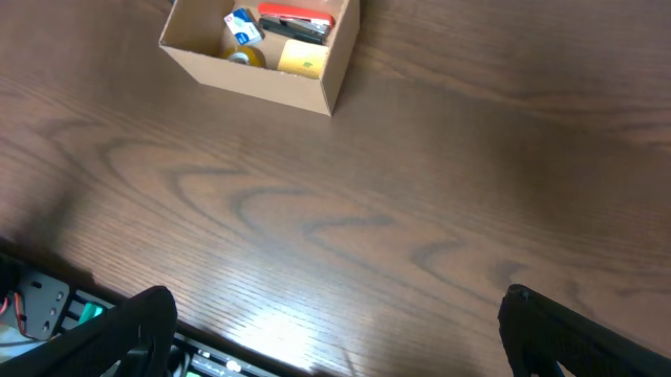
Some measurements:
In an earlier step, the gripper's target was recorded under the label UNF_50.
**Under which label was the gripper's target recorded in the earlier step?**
UNF_50

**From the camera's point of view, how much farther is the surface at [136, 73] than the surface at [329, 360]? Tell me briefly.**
8.9 cm farther.

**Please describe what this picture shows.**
The picture shows a wooden surface with an open cardboard box of small items near the top, dark gripper fingers at the lower edges, and part of some mechanical equipment at the lower left.

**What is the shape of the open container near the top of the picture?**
Rectangular

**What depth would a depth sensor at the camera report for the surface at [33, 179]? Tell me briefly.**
It's 46.5 cm away.

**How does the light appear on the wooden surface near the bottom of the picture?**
As a bright, glossy reflection

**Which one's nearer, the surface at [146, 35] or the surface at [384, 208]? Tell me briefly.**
The nearer one is the surface at [384, 208].

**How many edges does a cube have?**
Twelve

